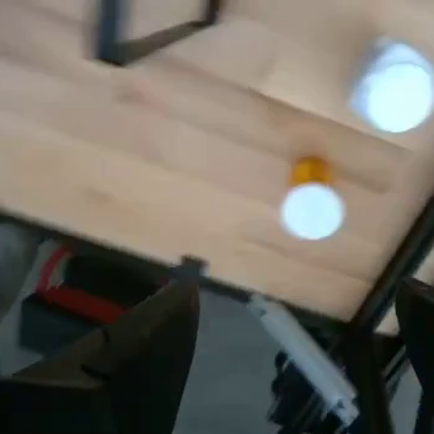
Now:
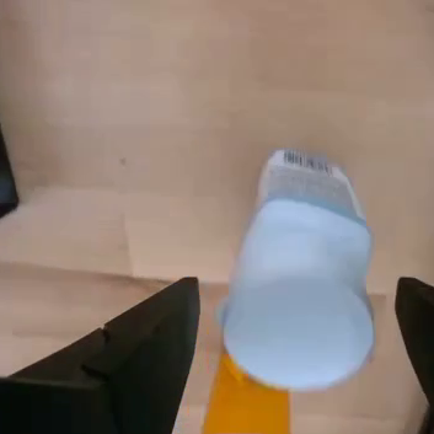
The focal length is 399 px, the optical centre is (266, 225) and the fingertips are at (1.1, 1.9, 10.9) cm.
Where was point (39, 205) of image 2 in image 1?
[226, 28]
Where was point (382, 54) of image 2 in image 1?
out of view
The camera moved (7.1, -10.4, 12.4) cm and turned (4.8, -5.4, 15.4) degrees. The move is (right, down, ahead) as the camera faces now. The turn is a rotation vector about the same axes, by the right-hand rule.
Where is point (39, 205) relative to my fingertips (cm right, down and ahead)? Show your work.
In image 1: (226, 28)
Lens distortion: small
With the camera's turn undone = (226, 28) rotated by (-4.8, 5.4, -15.4) degrees = (220, 81)
Shift in x = 220 - 39 = 181 px
Pixels from centre = 220 - 266 = -46 px
Depth = (focal length * move right - pixels from centre * move ahead) / shift = (399 * 7.1 - (-46) * 12.4) / 181 = (2832.9 - (-570.4)) / 181 = 3403.3 / 181 = 18.8 cm
Right of the camera = (x - centre x) * depth / focal length = (39 - 266) * 18.8 / 399 = -10.7 cm
Down from the camera = (y - centre y) * depth / focal length = (205 - 225) * 18.8 / 399 = -0.9 cm
Offset = (right, down, depth) - fingertips = (-10.7, -0.9, 18.8) - (1.1, 1.9, 10.9) = (-11.8, -2.8, 7.9) cm
If I closed now, would that point be between the fingertips? no
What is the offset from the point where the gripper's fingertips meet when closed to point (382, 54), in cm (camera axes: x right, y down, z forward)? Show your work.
In image 1: out of view, so can't triangulate
Depth by eye ≈ 15.0 cm
Right of the camera = (x - centre x) * depth / focal length = (382 - 266) * 15.0 / 399 = 4.4 cm
Down from the camera = (y - centre y) * depth / focal length = (54 - 225) * 15.0 / 399 = -6.4 cm
Offset = (right, down, depth) - fingertips = (4.4, -6.4, 15.0) - (1.1, 1.9, 10.9) = (3.3, -8.3, 4.1) cm
If I closed now, would that point be between the fingertips? no
